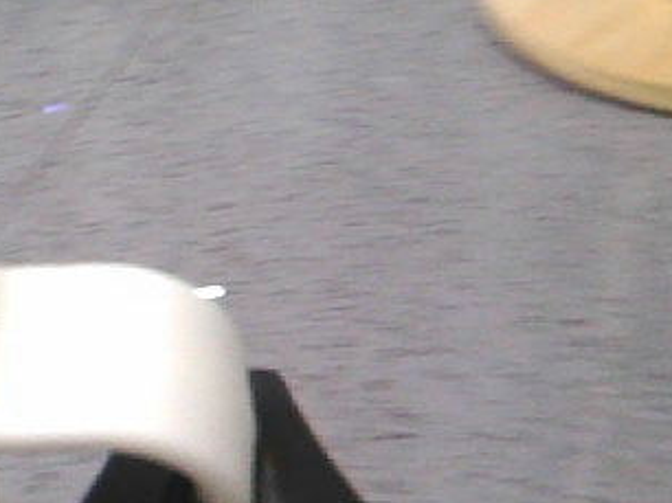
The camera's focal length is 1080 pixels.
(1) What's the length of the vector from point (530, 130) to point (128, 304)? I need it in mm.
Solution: 267 mm.
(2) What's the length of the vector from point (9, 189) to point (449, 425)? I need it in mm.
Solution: 142 mm.
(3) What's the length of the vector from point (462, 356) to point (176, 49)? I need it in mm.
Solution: 165 mm.
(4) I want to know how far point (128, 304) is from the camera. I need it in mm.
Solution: 90 mm.
